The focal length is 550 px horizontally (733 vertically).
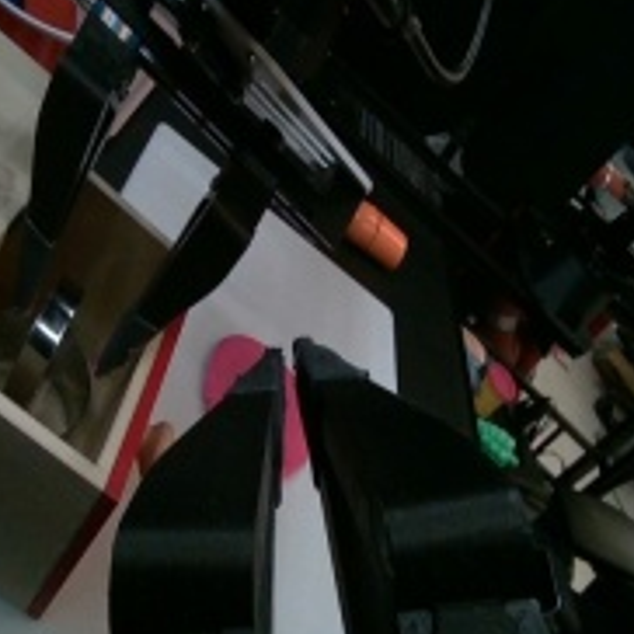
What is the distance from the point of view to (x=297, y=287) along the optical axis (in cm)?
40.5

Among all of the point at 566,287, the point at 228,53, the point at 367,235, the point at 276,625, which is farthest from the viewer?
the point at 566,287

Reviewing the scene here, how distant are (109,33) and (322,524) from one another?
22.8 cm

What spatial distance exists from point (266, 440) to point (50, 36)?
8.83 inches

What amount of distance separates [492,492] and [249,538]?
0.034 metres

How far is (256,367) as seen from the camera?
0.129 meters

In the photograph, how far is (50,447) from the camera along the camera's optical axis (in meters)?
0.158

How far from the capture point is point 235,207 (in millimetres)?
193

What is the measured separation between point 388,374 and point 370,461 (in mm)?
340

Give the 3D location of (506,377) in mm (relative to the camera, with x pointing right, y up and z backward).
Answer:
(286, -68, -850)

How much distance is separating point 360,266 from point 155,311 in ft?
0.994

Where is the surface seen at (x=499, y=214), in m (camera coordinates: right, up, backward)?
(0.259, 0.110, -0.789)

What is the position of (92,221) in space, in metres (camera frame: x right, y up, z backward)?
(-0.097, 0.031, -0.227)

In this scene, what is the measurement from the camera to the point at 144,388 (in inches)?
7.59

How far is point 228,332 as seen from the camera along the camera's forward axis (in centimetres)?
33.9

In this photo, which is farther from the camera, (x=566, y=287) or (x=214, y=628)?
(x=566, y=287)

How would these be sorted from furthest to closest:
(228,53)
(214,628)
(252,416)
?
(228,53), (252,416), (214,628)

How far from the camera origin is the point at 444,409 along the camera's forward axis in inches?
17.80

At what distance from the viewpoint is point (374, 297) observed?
1.554ft

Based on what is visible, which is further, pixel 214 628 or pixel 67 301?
pixel 67 301

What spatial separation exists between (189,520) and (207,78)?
137 millimetres

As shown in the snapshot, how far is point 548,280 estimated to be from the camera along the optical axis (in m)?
0.707

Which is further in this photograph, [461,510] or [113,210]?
[113,210]
